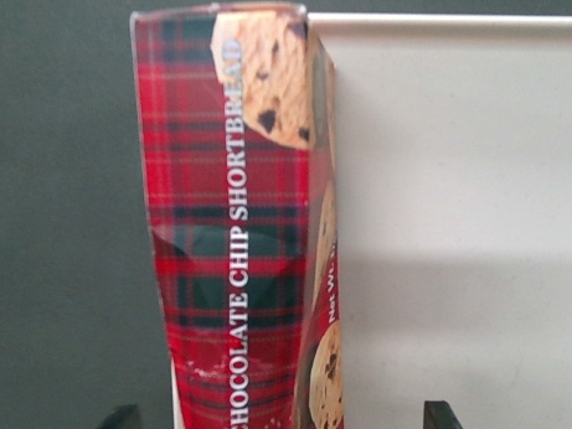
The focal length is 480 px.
Prompt: What's the camera's distance to the point at (410,361) in inches? A rough figure will do.
Response: Somewhere near 8 inches.

Prompt: Would the point at (395,299) be more than 5.2 inches from the camera in this shot? True or false?
Response: True

Prompt: So which is further, the point at (424,174) or the point at (185,380)?
Response: Probably the point at (424,174).

Prompt: Estimate how far from the lens the point at (4,115) is. I need it in inches. A rough figure will do.
Response: The point at (4,115) sits about 8 inches away.

Prompt: I'd like the distance from the camera to the point at (142,402). I need it in inches. A rough figure will do.
Response: Depth: 8 inches.

Prompt: How far off is the point at (446,46) from whoever took this picture in inches? A rough figure will do.
Response: That's 7 inches.

Prompt: How long would a straight line from the point at (424,174) to the point at (142,402) be in inches? A rough figure will do.
Response: They're about 6 inches apart.

